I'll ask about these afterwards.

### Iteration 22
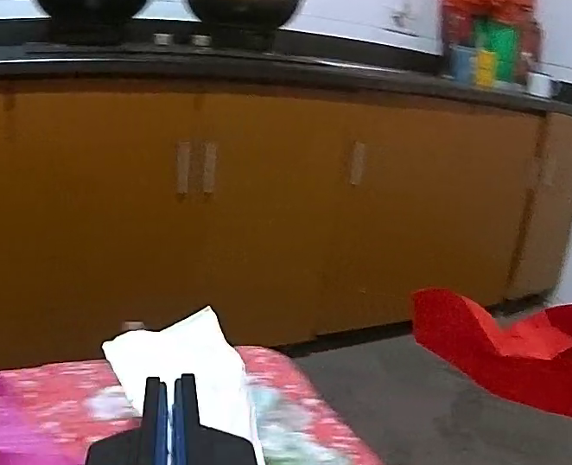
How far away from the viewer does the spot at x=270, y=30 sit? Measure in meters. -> The distance from the camera to the spot at x=270, y=30 is 1.36 meters.
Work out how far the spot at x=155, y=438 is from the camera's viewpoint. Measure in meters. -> The estimated depth of the spot at x=155, y=438 from the camera is 0.09 meters.
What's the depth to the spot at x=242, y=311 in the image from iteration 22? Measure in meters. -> The spot at x=242, y=311 in the image from iteration 22 has a depth from the camera of 1.31 meters.

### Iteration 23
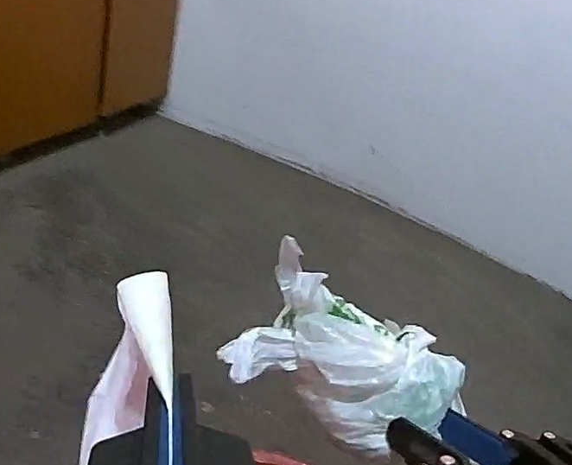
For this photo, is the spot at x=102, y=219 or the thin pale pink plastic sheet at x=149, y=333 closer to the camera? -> The spot at x=102, y=219 and the thin pale pink plastic sheet at x=149, y=333 differ in depth, and the closer of them is the thin pale pink plastic sheet at x=149, y=333.
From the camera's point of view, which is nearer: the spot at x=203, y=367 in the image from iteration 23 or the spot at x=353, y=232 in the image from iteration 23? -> The nearer to the camera, of the spot at x=203, y=367 in the image from iteration 23 and the spot at x=353, y=232 in the image from iteration 23, is the spot at x=203, y=367 in the image from iteration 23.
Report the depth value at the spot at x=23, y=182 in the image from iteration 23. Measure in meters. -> The camera sees the spot at x=23, y=182 in the image from iteration 23 at a depth of 1.36 meters.
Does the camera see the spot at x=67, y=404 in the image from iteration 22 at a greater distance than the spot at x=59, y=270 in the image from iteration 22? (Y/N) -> N
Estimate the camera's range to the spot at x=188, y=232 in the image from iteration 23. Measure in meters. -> Seen from the camera, the spot at x=188, y=232 in the image from iteration 23 lies at a depth of 1.34 meters.
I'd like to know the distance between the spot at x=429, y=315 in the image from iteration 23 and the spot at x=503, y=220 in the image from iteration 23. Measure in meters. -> The actual distance between the spot at x=429, y=315 in the image from iteration 23 and the spot at x=503, y=220 in the image from iteration 23 is close to 0.49 meters.
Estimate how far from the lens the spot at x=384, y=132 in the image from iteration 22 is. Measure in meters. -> The spot at x=384, y=132 in the image from iteration 22 is at a depth of 1.33 meters.
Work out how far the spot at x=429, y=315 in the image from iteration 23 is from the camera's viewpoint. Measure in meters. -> The z-distance from the camera to the spot at x=429, y=315 in the image from iteration 23 is 1.29 meters.
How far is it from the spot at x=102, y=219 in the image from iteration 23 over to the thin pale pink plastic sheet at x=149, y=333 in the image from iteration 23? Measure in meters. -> Straight-line distance, the spot at x=102, y=219 in the image from iteration 23 to the thin pale pink plastic sheet at x=149, y=333 in the image from iteration 23: 1.27 meters.
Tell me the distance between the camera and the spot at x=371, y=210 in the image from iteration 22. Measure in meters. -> In camera coordinates, the spot at x=371, y=210 in the image from iteration 22 has a depth of 1.39 meters.
